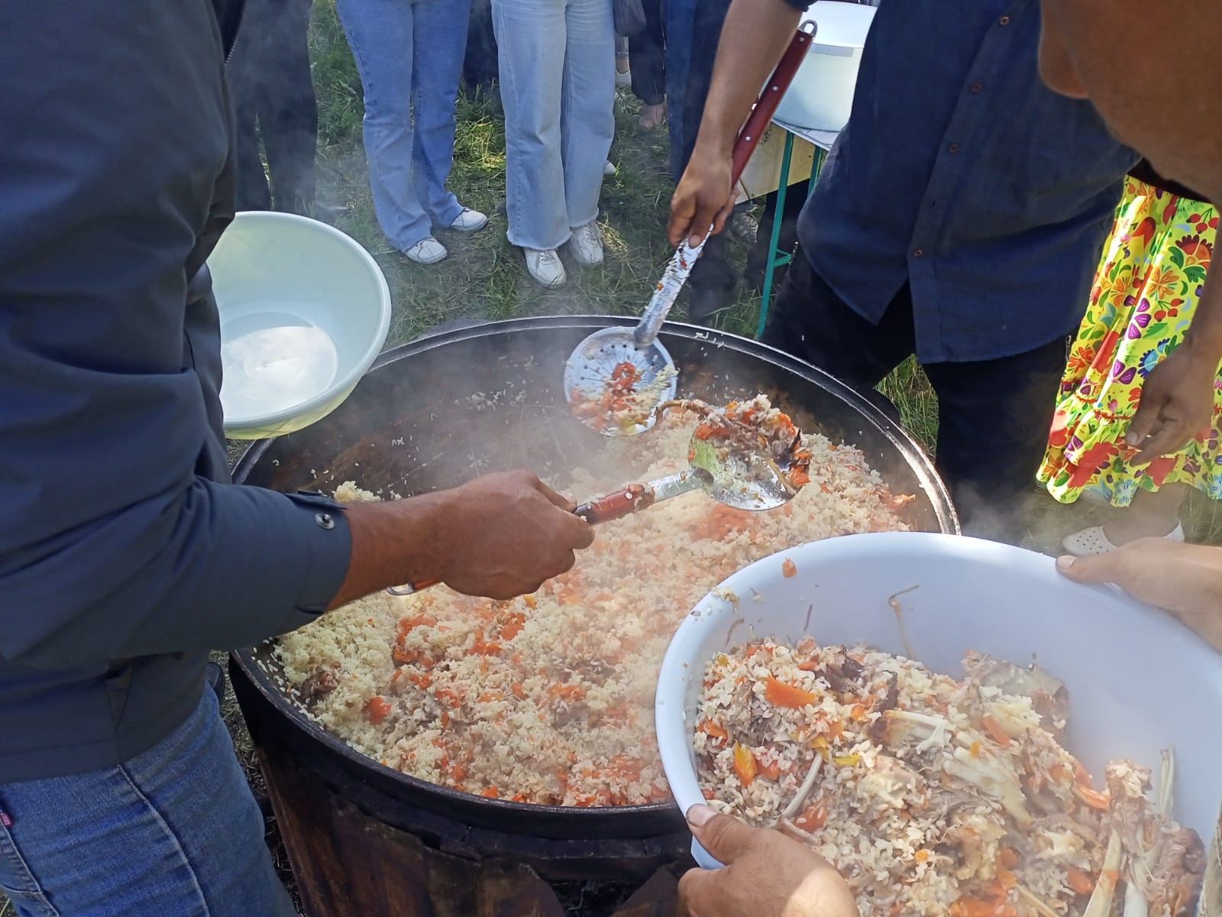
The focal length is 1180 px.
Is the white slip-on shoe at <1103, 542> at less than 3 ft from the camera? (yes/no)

No.

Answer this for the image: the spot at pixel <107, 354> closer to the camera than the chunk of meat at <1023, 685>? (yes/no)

Yes.

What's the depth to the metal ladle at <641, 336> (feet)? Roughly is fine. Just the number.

5

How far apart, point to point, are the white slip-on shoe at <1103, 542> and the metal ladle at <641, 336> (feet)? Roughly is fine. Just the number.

3

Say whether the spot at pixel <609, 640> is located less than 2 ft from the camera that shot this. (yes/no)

No.

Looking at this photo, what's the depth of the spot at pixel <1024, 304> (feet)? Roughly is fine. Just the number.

4

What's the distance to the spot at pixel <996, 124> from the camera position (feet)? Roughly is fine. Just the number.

4

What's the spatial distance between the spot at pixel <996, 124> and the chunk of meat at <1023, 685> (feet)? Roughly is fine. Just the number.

2

